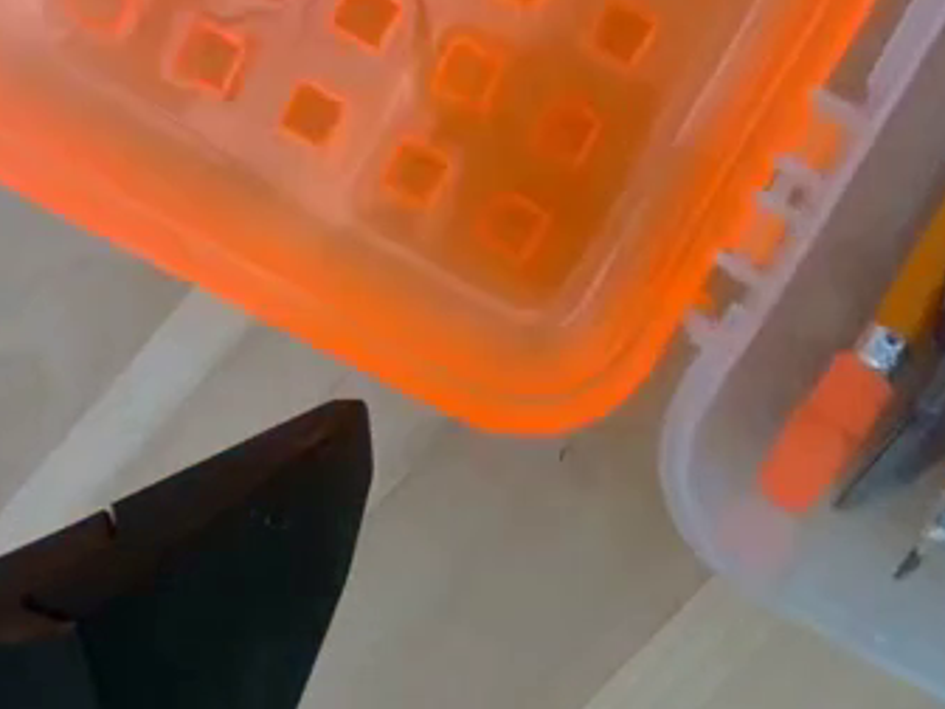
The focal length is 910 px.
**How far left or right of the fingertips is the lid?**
left 44 mm

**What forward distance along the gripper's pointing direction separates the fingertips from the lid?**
45 mm

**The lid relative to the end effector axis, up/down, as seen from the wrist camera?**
up 45 mm

